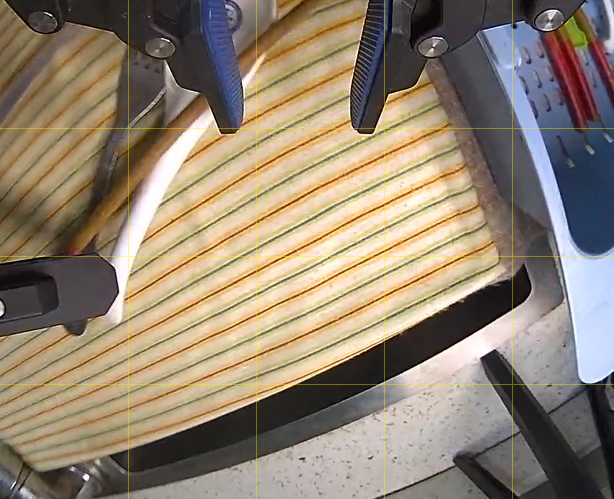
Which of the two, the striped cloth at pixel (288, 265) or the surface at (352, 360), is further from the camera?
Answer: It would be the surface at (352, 360).
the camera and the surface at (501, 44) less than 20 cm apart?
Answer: Yes
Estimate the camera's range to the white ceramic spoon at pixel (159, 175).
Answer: 14.9 cm or so.
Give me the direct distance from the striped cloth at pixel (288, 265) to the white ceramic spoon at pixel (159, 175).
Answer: It's about 6.7 cm.
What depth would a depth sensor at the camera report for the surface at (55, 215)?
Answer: The camera is 16.7 cm from the surface at (55, 215).
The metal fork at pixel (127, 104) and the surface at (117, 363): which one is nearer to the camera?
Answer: Should be the metal fork at pixel (127, 104).
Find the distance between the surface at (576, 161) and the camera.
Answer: 17.5 cm or so.
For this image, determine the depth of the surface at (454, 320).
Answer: Roughly 22.0 cm from the viewpoint.
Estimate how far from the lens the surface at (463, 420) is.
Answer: About 24.9 cm from the camera.
